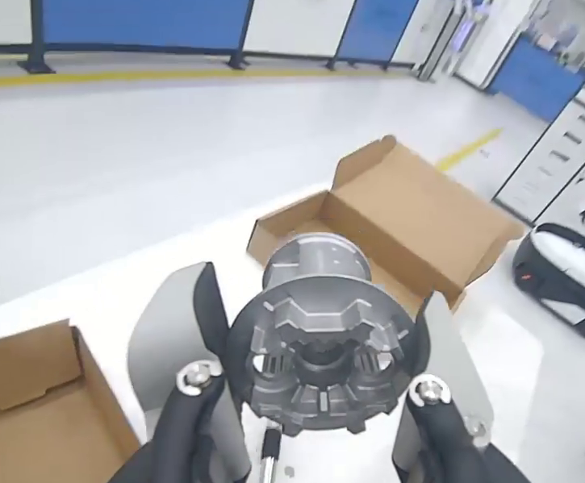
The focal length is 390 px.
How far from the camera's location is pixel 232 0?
2.542 metres

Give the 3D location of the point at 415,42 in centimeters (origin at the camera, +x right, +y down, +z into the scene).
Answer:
(131.3, -212.3, 439.5)

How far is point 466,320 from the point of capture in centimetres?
71.1

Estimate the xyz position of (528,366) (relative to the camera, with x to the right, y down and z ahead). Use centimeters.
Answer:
(43.8, 22.7, 67.2)

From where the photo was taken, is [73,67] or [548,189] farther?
[548,189]

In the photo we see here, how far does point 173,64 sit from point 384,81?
7.616 ft

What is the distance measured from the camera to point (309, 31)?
3224mm

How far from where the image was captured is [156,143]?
5.801ft

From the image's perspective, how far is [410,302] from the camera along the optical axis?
67.7 cm

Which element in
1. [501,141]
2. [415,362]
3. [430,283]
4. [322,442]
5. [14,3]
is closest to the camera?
[415,362]

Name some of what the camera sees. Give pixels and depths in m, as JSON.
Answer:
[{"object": "grey toothed metal hub", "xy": [318, 362], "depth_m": 0.114}]

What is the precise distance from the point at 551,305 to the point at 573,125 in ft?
3.699

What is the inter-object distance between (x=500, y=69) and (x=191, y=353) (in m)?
5.810

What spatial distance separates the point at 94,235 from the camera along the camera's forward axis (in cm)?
122.6

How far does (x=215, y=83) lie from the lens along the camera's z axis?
2.536m

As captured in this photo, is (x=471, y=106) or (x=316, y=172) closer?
(x=316, y=172)

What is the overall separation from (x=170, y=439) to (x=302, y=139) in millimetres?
2412

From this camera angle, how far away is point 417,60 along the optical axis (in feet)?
15.254
